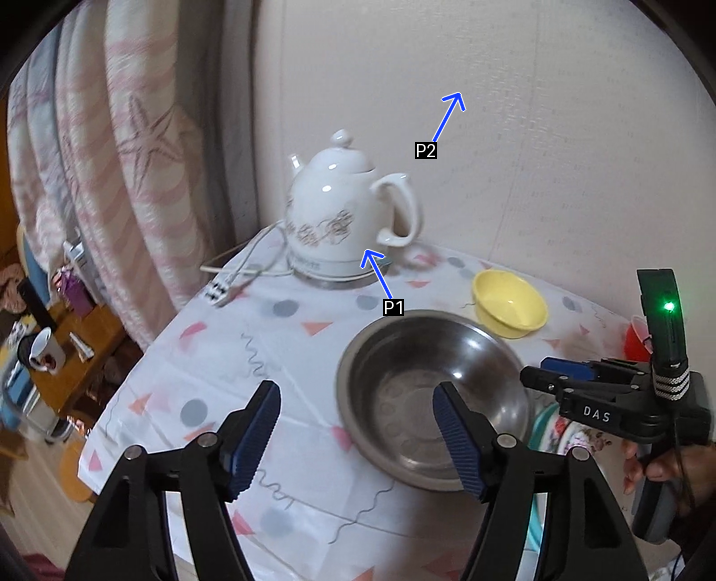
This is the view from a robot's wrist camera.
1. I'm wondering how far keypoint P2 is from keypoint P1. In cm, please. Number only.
28.3
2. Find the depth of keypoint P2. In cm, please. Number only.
28.9
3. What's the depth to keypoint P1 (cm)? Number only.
34.2
